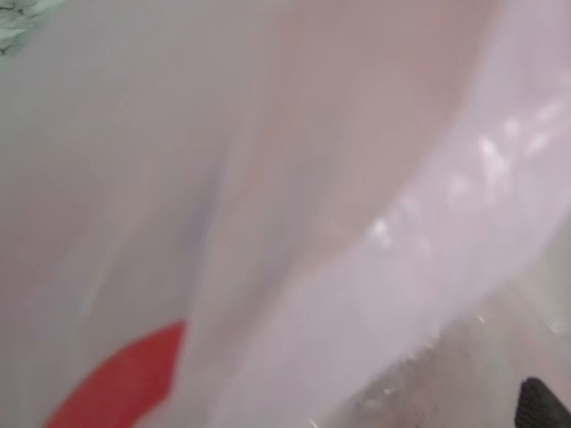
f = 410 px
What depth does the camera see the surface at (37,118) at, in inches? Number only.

10

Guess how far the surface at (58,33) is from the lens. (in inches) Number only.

10

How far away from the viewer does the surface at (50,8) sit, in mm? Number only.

263

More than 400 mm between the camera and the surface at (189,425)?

No

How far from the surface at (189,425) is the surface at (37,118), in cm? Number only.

16

